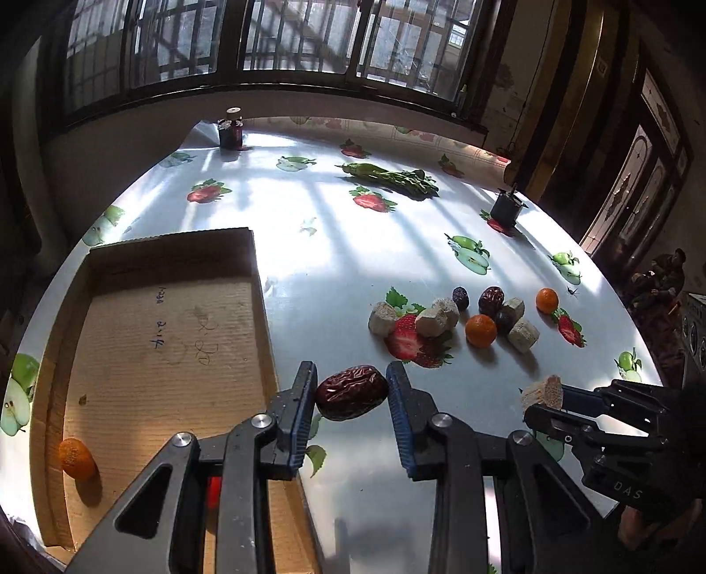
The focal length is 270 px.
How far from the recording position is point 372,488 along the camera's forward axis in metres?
0.149

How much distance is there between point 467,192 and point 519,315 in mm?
400

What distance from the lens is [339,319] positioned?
0.801 feet

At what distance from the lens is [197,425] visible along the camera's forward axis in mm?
151

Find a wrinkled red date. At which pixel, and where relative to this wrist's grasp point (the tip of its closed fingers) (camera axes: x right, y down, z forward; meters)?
[352,392], offset (0.000, 0.003, -0.028)

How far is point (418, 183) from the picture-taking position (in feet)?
1.504

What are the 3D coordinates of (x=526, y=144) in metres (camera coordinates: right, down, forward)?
(0.995, -0.872, 1.122)

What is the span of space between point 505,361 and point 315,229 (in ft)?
0.882

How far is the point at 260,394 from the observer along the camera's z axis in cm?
18.0

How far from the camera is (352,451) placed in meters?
0.166

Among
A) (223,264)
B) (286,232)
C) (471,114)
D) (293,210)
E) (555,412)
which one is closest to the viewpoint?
(555,412)

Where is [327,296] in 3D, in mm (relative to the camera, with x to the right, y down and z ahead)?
(-23, -1, 259)

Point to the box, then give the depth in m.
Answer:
[168, 318], 0.202 m

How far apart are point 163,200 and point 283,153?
286mm

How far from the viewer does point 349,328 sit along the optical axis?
23.9 centimetres

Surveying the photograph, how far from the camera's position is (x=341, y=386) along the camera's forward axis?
104mm

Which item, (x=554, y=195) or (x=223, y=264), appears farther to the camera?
(x=554, y=195)

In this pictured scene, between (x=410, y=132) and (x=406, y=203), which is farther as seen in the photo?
(x=410, y=132)

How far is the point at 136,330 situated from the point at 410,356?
0.248 m
